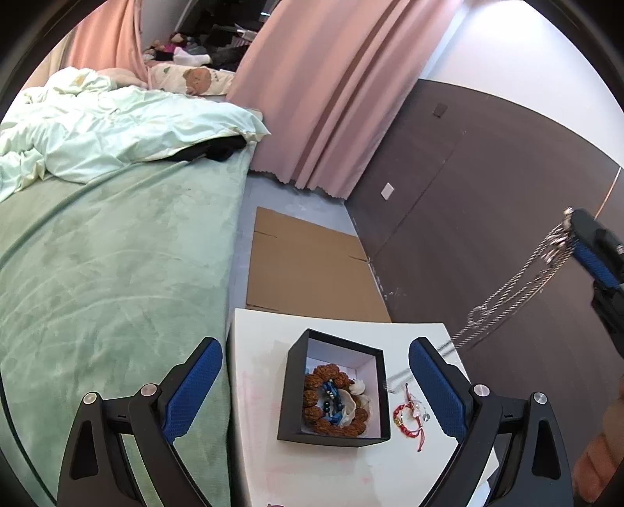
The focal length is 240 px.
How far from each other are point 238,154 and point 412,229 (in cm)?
85.4

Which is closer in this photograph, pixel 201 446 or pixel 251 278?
pixel 201 446

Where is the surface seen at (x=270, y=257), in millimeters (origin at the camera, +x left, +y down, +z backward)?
(191, -62, -1047)

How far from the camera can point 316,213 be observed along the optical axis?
4.951ft

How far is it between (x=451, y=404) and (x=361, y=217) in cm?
154.2

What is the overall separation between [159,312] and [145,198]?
0.808 feet

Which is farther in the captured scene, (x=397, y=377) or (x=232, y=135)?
(x=232, y=135)

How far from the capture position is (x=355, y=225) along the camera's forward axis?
5.190 ft

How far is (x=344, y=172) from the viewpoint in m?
1.52

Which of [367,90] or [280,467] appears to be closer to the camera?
[280,467]

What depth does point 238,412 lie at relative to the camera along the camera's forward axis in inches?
8.02

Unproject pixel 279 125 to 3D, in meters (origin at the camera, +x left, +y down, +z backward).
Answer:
(0.207, -0.884, -1.258)

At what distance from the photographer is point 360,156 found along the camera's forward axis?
1458 mm

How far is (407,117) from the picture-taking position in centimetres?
122.9

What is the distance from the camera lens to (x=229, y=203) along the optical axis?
0.45m

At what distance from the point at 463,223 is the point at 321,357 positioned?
0.84 metres

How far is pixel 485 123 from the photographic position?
703 mm

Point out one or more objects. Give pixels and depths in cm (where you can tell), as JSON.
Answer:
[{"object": "brown bead bracelet", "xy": [312, 394]}, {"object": "black box", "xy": [291, 390], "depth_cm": 21.7}, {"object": "white table", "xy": [265, 449], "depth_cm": 18.6}, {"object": "silver chain", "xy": [507, 296]}, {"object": "green bed", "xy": [98, 273]}, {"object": "red cord bracelet", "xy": [408, 415]}]
